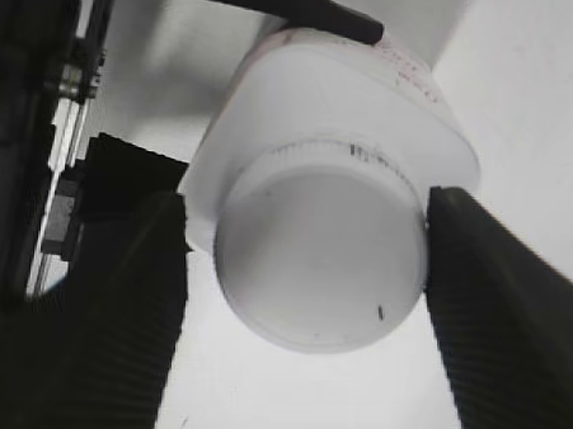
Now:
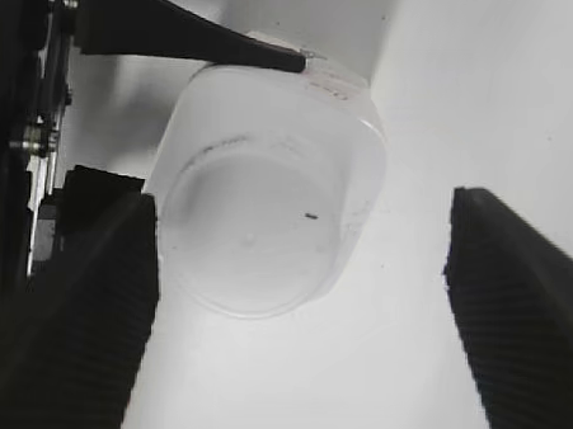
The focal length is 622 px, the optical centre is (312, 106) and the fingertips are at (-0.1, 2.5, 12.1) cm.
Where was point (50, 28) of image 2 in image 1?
out of view
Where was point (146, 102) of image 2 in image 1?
[187, 63]
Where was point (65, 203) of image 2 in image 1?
[86, 179]
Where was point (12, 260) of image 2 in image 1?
[22, 226]
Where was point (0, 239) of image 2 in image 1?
[14, 204]
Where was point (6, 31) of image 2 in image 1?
out of view
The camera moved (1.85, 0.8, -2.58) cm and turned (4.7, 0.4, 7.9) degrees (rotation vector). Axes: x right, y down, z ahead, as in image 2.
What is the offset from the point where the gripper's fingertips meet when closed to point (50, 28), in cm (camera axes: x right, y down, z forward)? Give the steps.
Same point in image 1: out of view, so can't triangulate
Depth by eye ≈ 17.4 cm
Right of the camera = (x − centre x) × depth ÷ focal length = (50 − 312) × 17.4 ÷ 622 = -7.3 cm
Down from the camera = (y − centre y) × depth ÷ focal length = (28 − 106) × 17.4 ÷ 622 = -2.2 cm
From the fingertips = (right, down, depth) − fingertips = (-7.3, -2.2, 17.4) − (-0.1, 2.5, 12.1) = (-7.2, -4.7, 5.3) cm
Would the fingertips close on that exact spot? no
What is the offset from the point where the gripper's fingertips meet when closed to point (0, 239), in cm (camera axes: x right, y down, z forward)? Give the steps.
Same point in image 1: (14, 204)
Lens distortion: small
With the camera's turn undone = (14, 204) rotated by (-4.7, -0.4, -7.9) degrees = (23, 299)
Disparity in y = 299 − 239 = 60 px
Pixels from centre = 299 − 106 = 193 px
Depth = (focal length × move down − pixels from centre × move ahead) ÷ disparity = (622 × 0.8 − 193 × (-2.58)) ÷ 60 = (497.6 − (-497.94)) ÷ 60 = 995.54 ÷ 60 = 16.6 cm
Right of the camera = (x − centre x) × depth ÷ focal length = (0 − 312) × 16.6 ÷ 622 = -8.3 cm
Down from the camera = (y − centre y) × depth ÷ focal length = (239 − 106) × 16.6 ÷ 622 = 3.5 cm
From the fingertips = (right, down, depth) − fingertips = (-8.3, 3.5, 16.6) − (-0.1, 2.5, 12.1) = (-8.2, 1.0, 4.5) cm
Would the fingertips close on that exact spot? no
